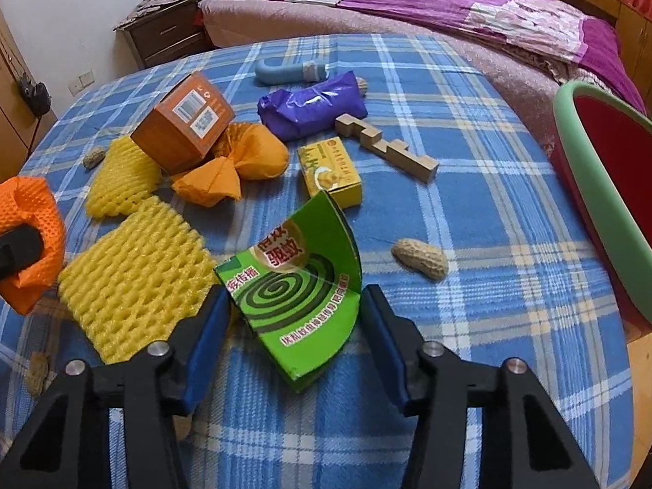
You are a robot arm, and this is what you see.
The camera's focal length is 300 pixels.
distance from the blue plaid tablecloth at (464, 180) to the green mosquito-coil carton at (298, 292) is roughly 0.121 metres
The depth of the blue plaid tablecloth is 0.159 metres.
The width of the green mosquito-coil carton is 0.051 metres.
The estimated depth of the green mosquito-coil carton from the camera is 0.118 metres.
